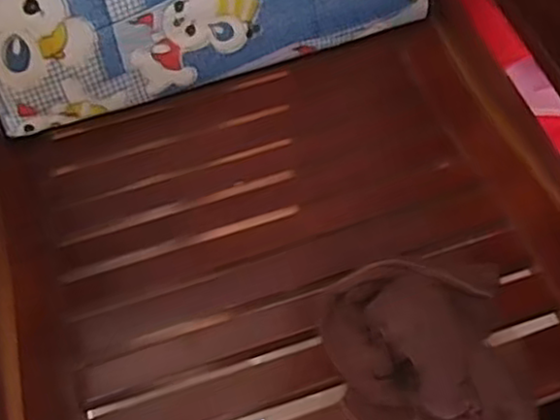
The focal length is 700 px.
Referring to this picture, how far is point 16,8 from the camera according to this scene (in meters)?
0.68

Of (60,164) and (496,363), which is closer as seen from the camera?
(496,363)

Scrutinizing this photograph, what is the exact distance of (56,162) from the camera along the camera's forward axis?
75.8 centimetres

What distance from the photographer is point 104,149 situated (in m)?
0.77

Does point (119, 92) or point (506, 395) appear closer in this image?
point (506, 395)

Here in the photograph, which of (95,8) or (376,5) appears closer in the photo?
(95,8)

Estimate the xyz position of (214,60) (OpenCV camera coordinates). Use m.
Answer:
(-0.070, -0.162, 0.758)

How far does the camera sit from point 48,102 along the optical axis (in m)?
0.73

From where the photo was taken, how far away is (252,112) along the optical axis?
2.606 ft

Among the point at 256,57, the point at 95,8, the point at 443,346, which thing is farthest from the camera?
the point at 256,57

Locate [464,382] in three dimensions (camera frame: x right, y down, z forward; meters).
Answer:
(0.145, 0.136, 0.545)

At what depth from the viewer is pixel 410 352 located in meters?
0.55

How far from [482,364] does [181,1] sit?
0.46 m

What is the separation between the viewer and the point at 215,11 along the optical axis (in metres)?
0.73

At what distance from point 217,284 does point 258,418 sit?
26.8cm

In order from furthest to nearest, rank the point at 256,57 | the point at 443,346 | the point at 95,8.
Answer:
the point at 256,57
the point at 95,8
the point at 443,346

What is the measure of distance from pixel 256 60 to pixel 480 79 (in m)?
0.26

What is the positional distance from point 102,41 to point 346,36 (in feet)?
0.89

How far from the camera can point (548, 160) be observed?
2.397ft

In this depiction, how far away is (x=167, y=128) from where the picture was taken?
78.5 centimetres

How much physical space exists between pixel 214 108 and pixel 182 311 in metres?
0.24

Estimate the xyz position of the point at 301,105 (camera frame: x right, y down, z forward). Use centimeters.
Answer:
(2.4, -11.9, 79.4)

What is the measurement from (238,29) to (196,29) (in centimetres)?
4.5
